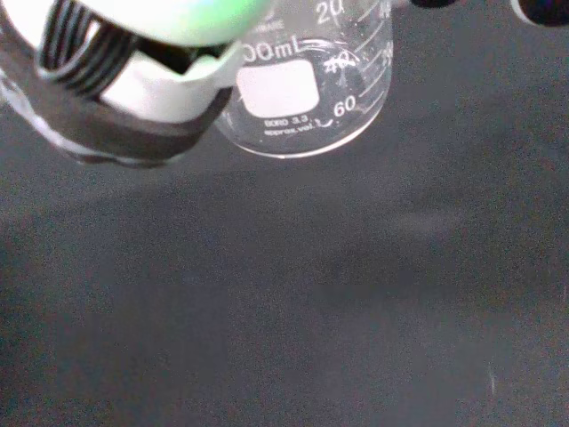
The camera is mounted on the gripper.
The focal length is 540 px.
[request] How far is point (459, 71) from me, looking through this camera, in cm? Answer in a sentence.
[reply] The camera is separated from point (459, 71) by 40.2 cm.
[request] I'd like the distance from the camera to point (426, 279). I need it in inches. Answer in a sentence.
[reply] Along the camera's viewing axis, point (426, 279) is 8.5 in out.
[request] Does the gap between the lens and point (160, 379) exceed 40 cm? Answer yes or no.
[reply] No.
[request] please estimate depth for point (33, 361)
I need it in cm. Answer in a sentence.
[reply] The camera is separated from point (33, 361) by 22.5 cm.
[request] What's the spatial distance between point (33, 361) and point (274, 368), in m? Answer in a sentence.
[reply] distance from point (33, 361) to point (274, 368) is roughly 0.104 m
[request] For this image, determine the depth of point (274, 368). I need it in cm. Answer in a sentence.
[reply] Point (274, 368) lies at roughly 19.4 cm from the camera.
